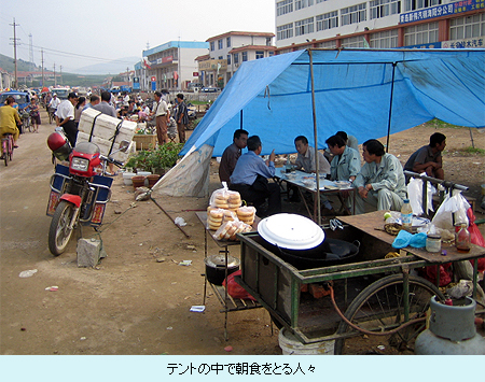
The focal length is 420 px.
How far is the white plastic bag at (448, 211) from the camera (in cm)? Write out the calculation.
Endpoints: (453, 189), (453, 229)
Real span ≈ 28.8 cm
Span in pixels = 229 - 189 = 40 px
Depth = focal length · real span / span in pixels = 420 · 28.8 / 40 = 302.4 cm
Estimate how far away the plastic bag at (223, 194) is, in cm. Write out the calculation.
Endpoints: (209, 200), (242, 200)
Real span ≈ 29.8 cm
Span in pixels = 242 - 209 = 33 px
Depth = focal length · real span / span in pixels = 420 · 29.8 / 33 = 379.3 cm
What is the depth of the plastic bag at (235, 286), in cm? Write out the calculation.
Endpoints: (238, 269), (254, 301)
Real span ≈ 30.1 cm
Span in pixels = √((254 - 238)² + (301 - 269)²) = 36 px
Depth = focal length · real span / span in pixels = 420 · 30.1 / 36 = 351.2 cm
